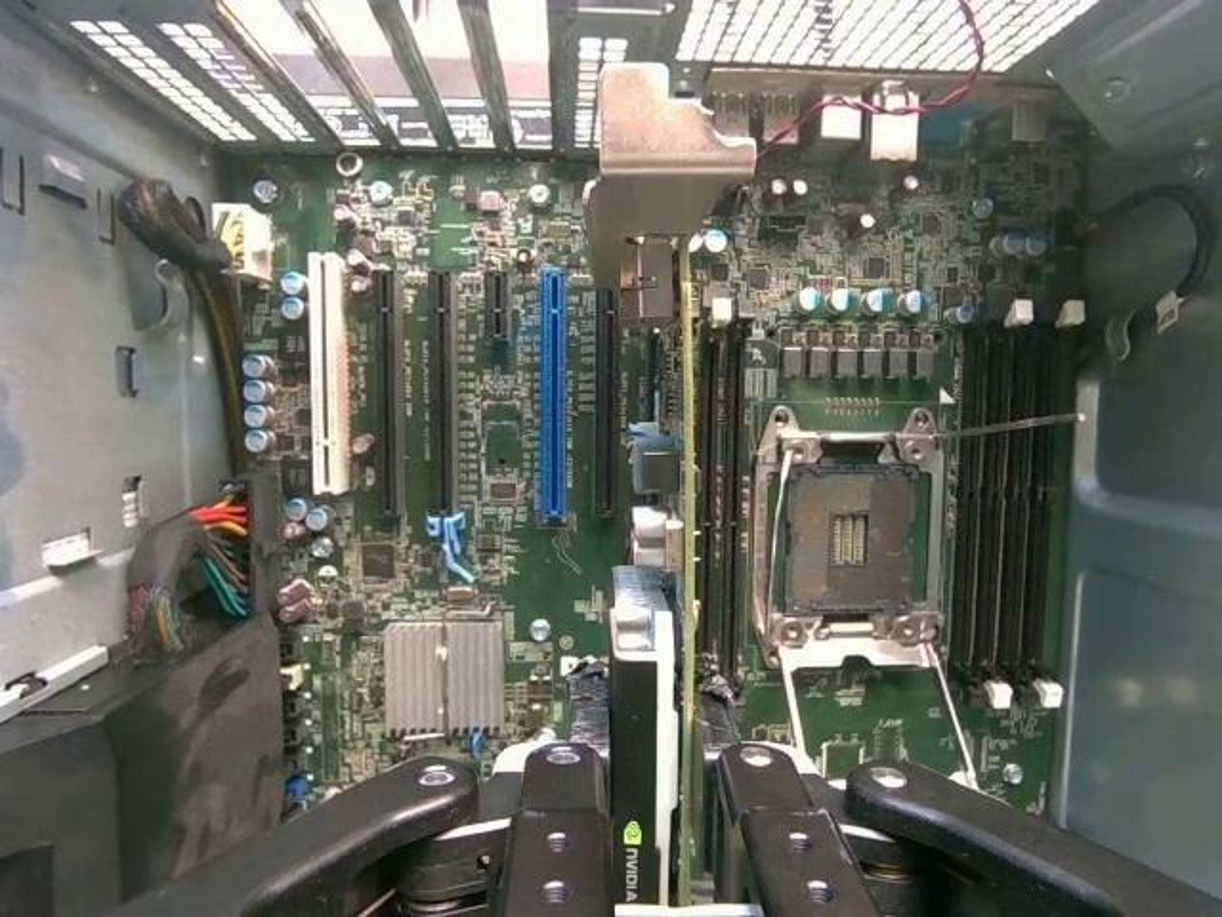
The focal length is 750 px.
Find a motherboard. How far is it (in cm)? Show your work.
Location: (461, 419)
Endpoints: (250, 452), (1065, 465)
Size in the image = sqrt((1065 - 250)^2 + (465 - 452)^2) = 815 px
Real size: about 31.7 cm
Distance = focal length * real size / size in the image = 750 * 31.7 / 815 = 29.2 cm
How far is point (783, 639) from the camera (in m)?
0.29
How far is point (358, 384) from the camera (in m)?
0.28
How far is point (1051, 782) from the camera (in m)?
0.31
